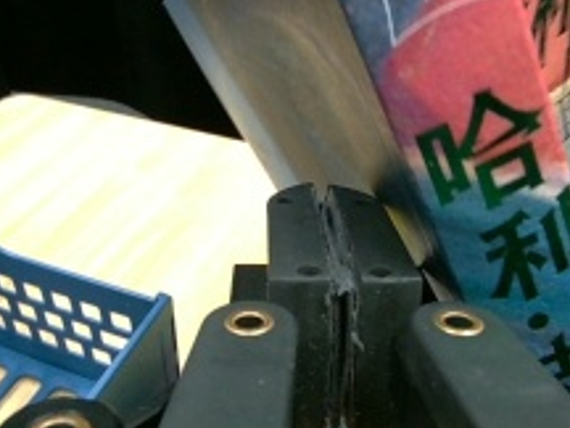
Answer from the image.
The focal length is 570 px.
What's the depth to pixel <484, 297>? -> Roughly 10.8 cm.
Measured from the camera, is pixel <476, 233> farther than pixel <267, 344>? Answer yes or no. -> Yes
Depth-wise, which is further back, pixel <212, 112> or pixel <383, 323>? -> Pixel <212, 112> sits farther back.
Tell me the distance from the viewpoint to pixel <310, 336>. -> About 8.7 cm.
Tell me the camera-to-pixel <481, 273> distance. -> 10.6 cm from the camera.
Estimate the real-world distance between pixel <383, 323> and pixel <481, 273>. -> The distance is about 3.0 cm.
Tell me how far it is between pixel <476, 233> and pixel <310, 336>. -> Approximately 3.8 cm.
